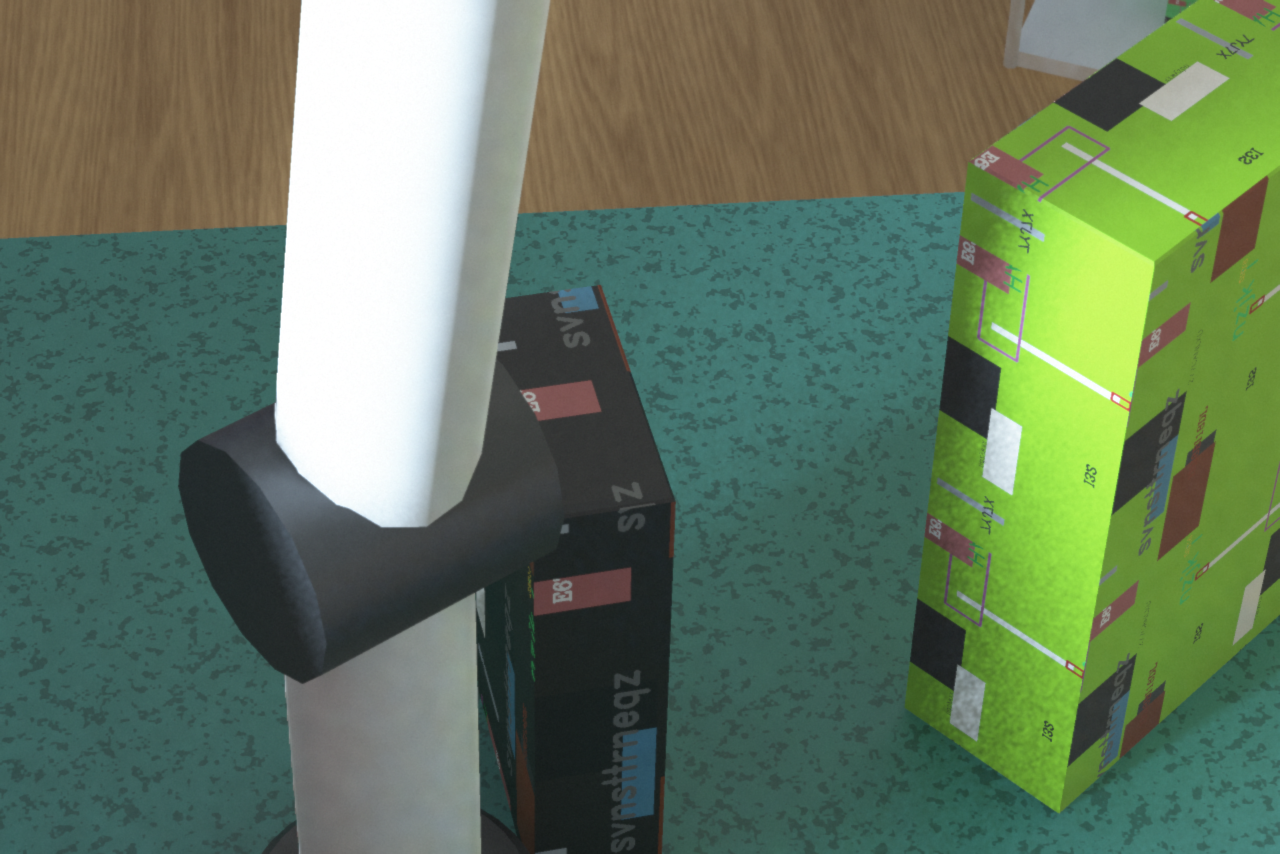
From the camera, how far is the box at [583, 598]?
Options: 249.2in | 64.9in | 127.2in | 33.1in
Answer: 33.1in
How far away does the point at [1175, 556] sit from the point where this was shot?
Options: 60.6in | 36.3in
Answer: 36.3in
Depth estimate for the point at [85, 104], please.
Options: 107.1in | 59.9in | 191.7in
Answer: 107.1in
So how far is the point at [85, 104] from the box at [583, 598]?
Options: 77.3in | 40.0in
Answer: 77.3in
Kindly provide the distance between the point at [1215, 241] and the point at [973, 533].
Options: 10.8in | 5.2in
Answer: 5.2in
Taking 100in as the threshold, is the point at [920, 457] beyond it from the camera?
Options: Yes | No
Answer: No
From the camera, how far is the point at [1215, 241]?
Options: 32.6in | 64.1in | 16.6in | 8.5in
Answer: 32.6in
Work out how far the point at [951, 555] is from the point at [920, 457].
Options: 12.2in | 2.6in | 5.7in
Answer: 5.7in
